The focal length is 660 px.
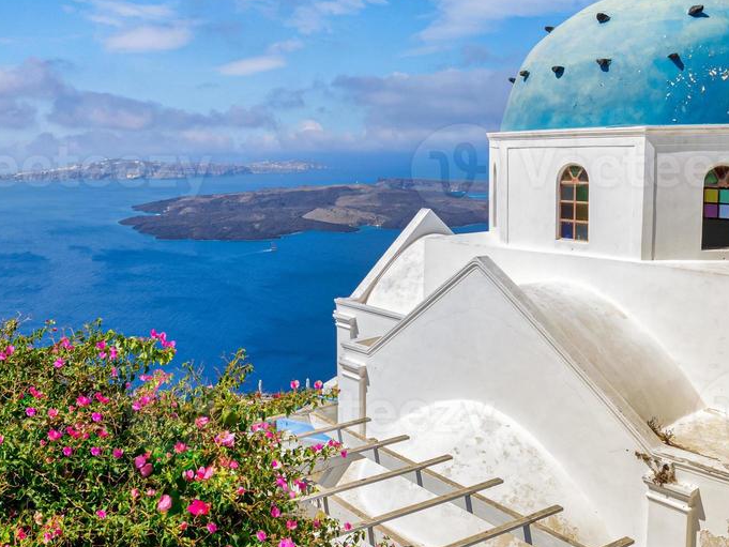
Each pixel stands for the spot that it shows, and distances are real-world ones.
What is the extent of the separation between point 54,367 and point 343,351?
878cm

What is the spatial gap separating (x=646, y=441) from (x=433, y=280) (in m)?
5.72

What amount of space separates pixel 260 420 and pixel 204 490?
1.34m

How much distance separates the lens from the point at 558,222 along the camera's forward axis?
37.3 feet

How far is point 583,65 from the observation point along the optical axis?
1081 centimetres

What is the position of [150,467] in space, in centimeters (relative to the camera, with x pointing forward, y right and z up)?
(457, -152, -134)

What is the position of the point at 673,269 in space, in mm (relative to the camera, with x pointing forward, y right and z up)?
(10205, 4146, 130)

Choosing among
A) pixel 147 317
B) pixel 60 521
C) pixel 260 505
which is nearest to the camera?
pixel 60 521

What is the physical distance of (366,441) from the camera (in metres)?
9.37

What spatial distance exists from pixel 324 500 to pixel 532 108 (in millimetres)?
7066

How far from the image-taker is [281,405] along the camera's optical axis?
654cm

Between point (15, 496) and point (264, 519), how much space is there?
5.35 ft

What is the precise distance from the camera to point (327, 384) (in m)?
16.9

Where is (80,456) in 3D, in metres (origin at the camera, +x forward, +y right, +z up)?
(4.40, -1.96, -1.25)

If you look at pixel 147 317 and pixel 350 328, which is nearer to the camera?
pixel 350 328

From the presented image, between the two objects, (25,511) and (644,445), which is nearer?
(25,511)

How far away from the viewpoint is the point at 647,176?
10.3m

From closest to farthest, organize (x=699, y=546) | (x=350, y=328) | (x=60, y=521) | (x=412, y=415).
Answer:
(x=60, y=521)
(x=699, y=546)
(x=412, y=415)
(x=350, y=328)

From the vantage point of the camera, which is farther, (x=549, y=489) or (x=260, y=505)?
(x=549, y=489)

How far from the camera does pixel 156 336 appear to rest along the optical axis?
560 centimetres

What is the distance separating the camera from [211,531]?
14.1 ft

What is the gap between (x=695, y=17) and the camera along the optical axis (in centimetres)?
1059

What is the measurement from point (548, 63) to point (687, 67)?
1969mm
